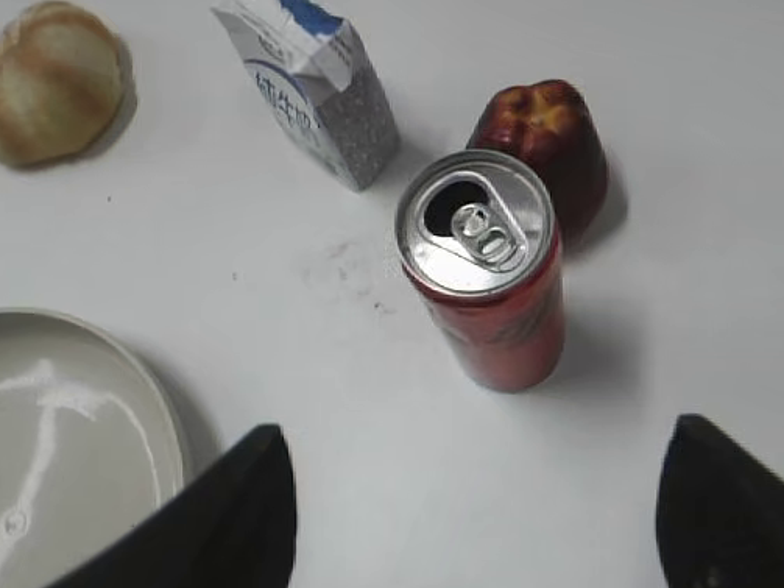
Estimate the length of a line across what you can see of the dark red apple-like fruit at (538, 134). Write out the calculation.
Real size ≈ 7.0 cm
Endpoints: (498, 94), (604, 200)
Apparent size = √((604 − 498)² + (200 − 94)²) = 150 px
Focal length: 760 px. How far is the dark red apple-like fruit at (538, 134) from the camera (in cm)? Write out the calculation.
Distance = focal length × real size ÷ apparent size = 760 × 7.0 ÷ 150 = 35.5 cm
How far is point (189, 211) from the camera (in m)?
0.423
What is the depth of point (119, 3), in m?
0.475
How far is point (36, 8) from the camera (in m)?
0.437
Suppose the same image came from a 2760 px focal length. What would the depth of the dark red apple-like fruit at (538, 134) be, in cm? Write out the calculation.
Distance = focal length × real size ÷ apparent size = 2760 × 7.0 ÷ 150 = 128.8 cm
